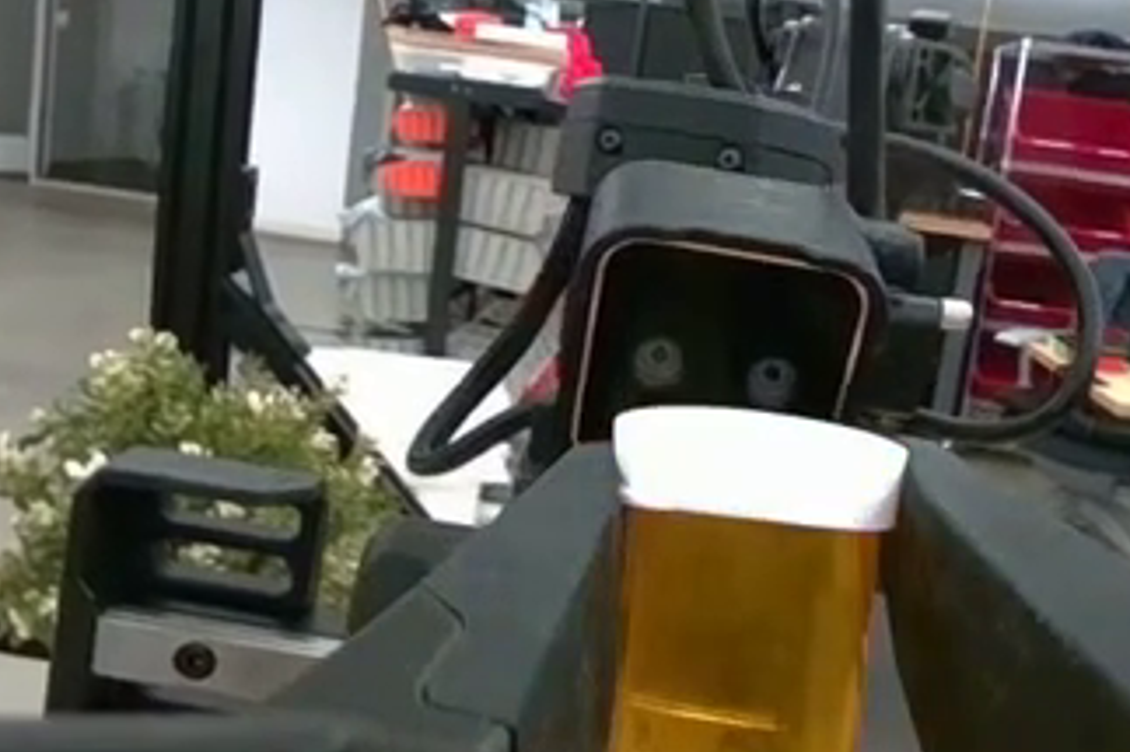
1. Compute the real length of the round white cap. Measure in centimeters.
2.5 cm
